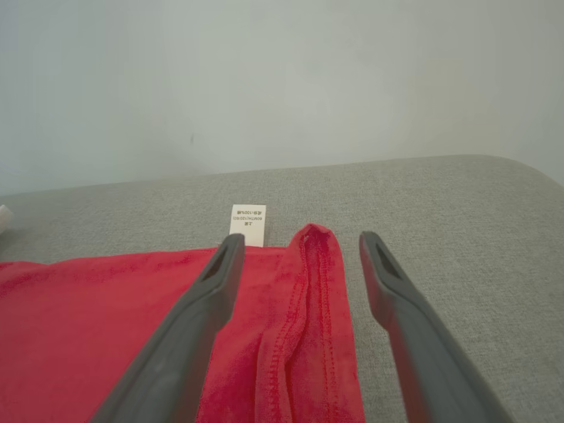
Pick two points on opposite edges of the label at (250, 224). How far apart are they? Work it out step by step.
True size ≈ 2.5 cm
Opposite edges: (230, 223), (264, 226)
Size in pixels = √((264 − 230)² + (226 − 223)²) = 34 px
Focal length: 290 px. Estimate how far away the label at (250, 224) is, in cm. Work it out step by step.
Depth = focal length × true size / size in pixels = 290 × 2.5 / 34 = 21.3 cm
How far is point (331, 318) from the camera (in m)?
0.161
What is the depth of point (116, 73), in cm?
41.0
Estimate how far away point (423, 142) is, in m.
0.495
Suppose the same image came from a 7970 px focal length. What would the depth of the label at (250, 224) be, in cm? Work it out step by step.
Depth = focal length × true size / size in pixels = 7970 × 2.5 / 34 = 586.0 cm
